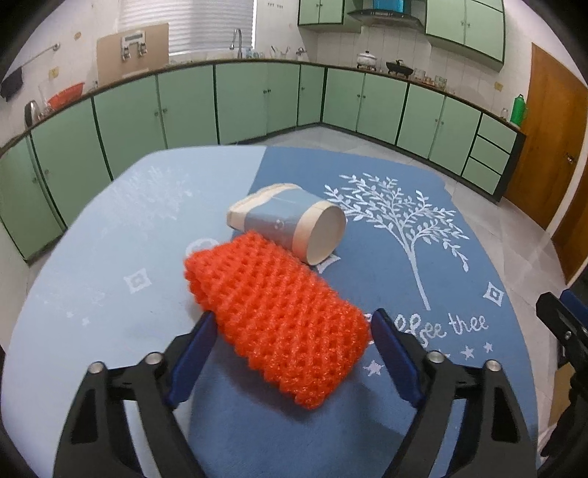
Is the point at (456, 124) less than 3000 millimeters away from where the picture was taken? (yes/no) yes
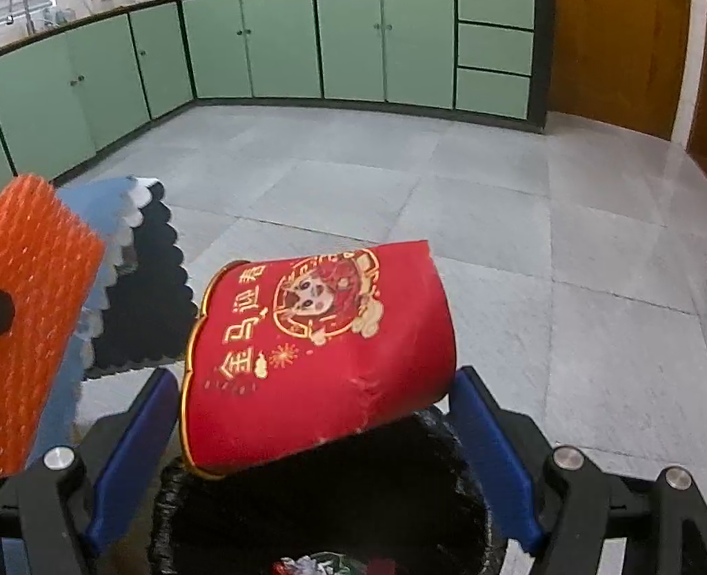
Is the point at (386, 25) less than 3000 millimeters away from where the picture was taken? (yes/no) yes
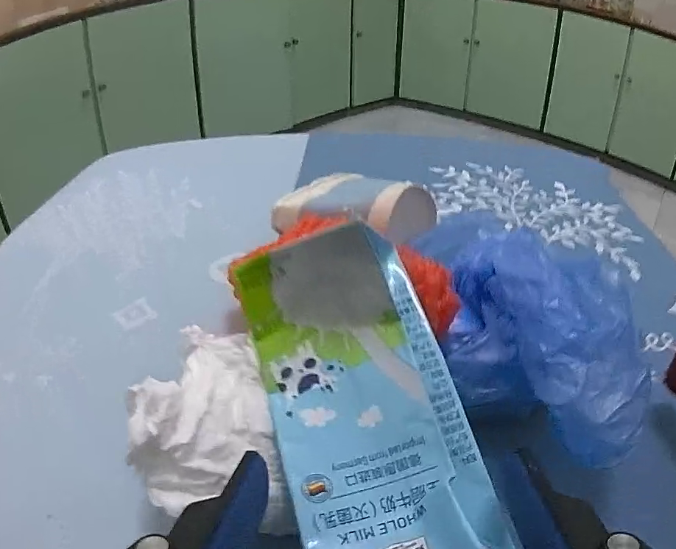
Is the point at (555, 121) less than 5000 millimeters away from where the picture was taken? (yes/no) yes
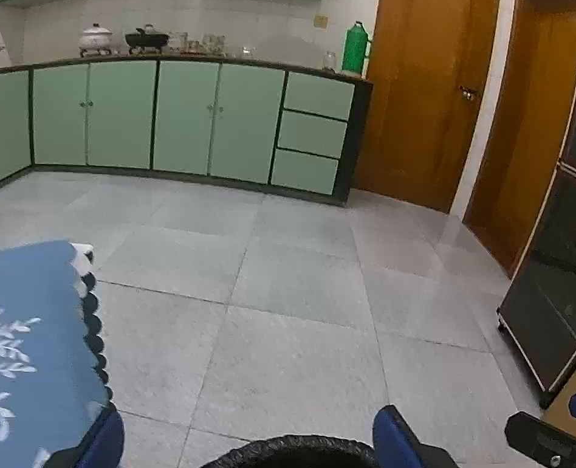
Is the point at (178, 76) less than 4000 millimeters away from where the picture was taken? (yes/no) yes
